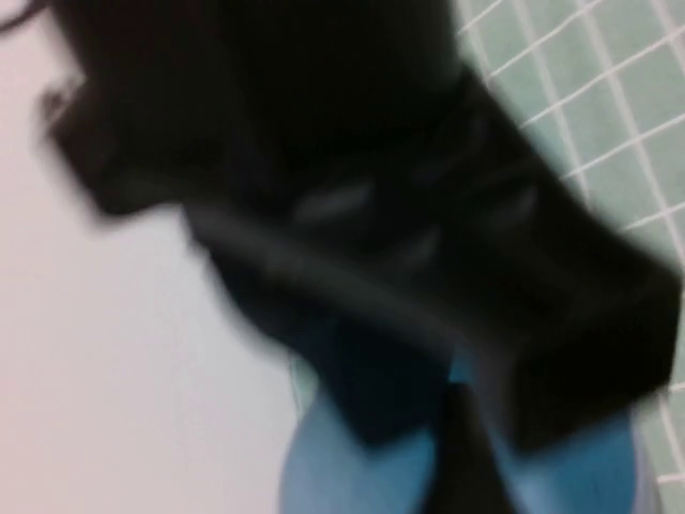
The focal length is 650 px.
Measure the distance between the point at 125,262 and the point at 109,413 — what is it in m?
0.127

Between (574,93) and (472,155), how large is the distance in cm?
37.8

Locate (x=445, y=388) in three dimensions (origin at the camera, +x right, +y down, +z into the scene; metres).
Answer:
(0.018, 0.019, 0.107)

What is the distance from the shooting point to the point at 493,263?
0.268 feet

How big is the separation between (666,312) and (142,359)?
487 mm

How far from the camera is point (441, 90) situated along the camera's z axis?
95 mm

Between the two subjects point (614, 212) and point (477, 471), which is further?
point (614, 212)

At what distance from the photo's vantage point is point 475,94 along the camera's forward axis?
0.328 feet

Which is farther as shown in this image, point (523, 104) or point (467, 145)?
point (523, 104)

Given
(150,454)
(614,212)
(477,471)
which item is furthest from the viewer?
(150,454)

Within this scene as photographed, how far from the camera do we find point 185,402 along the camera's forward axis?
1.746 ft

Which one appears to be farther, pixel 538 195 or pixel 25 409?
pixel 25 409

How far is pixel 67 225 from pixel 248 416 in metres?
0.218

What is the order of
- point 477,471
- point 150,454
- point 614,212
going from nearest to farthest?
point 477,471
point 614,212
point 150,454

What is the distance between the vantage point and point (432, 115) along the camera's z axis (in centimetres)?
9.6

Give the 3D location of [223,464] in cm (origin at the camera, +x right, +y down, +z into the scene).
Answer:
(-9.4, 15.8, 53.3)

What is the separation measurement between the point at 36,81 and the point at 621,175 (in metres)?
0.469

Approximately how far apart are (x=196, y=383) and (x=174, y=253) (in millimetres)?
118

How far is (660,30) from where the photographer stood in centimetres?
39.2

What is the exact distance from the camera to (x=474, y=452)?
0.087 meters

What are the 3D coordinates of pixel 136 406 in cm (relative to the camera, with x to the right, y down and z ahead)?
(-15.6, 10.4, 50.4)

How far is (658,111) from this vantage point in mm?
389

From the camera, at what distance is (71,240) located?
524 mm
